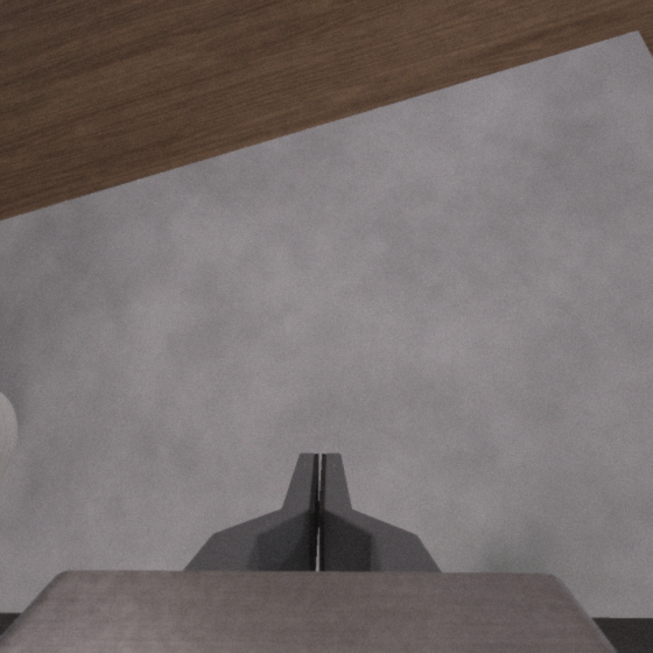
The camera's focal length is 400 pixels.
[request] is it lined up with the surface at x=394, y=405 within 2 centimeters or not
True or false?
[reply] false
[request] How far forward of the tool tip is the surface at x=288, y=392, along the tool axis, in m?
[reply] Looks like 0.155 meters.
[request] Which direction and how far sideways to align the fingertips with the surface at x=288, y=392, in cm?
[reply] Looks like 2.7 centimeters to the left.
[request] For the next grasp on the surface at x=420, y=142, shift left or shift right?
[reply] right
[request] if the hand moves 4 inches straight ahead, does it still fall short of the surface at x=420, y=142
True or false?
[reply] true
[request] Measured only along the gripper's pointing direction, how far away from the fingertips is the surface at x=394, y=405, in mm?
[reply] Around 142 millimeters to go.
